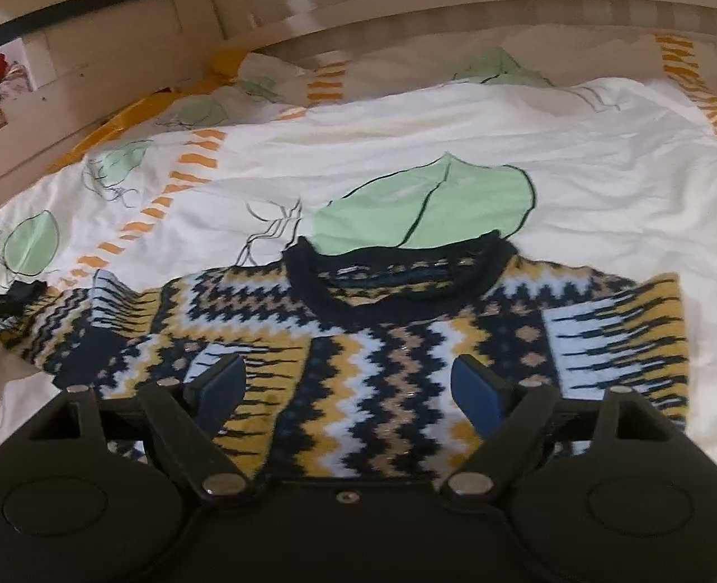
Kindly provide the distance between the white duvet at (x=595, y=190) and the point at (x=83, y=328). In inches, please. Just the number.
19.9
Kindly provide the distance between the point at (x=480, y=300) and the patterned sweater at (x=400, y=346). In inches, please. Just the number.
2.3
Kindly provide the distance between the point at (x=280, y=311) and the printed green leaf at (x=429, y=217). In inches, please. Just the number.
6.2
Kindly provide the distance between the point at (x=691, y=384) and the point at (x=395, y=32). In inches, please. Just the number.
44.4
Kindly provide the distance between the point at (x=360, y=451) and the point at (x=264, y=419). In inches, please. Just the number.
2.4
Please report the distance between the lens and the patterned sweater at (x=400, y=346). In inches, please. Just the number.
9.4
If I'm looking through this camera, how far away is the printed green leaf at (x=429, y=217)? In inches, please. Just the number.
14.5
